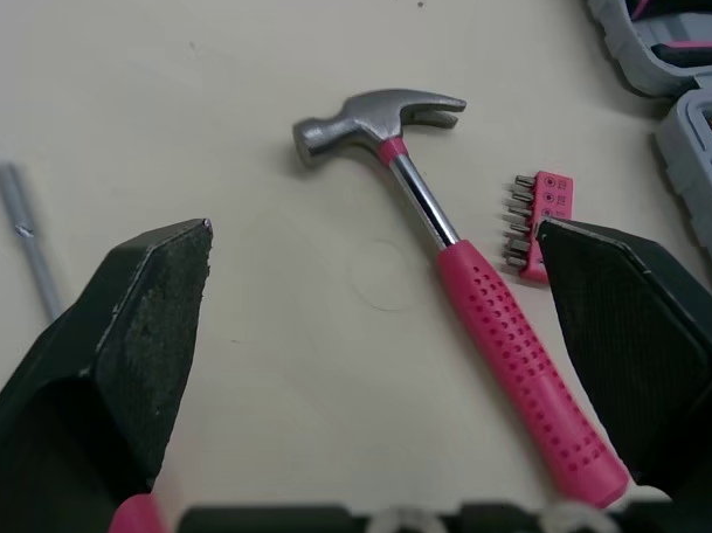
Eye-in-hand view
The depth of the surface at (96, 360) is 5.4 cm.
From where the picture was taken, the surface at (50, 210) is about 17.6 cm away.
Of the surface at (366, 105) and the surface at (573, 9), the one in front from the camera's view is the surface at (366, 105).
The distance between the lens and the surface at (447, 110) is 20.2 cm.
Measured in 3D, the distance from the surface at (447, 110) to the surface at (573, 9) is 11.1 cm.
